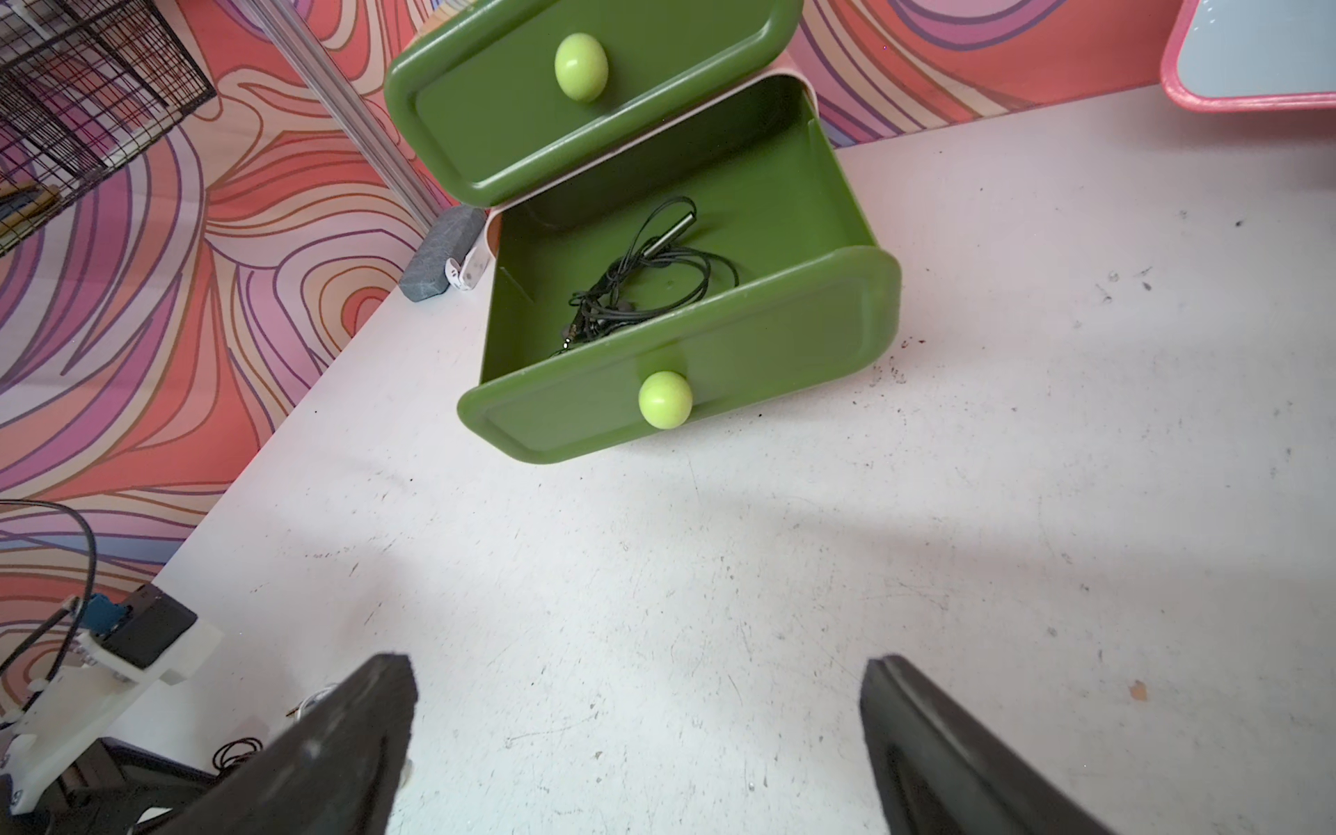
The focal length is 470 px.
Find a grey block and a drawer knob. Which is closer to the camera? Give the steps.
Grey block: at (456, 230), depth: about 66.9 cm
Drawer knob: at (665, 392), depth: about 20.8 cm
Depths: 20.8 < 66.9
Closer to the camera: drawer knob
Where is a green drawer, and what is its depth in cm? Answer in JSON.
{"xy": [776, 335], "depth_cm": 19.5}
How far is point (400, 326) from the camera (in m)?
0.633
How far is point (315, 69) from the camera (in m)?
0.637
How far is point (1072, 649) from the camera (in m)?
0.182
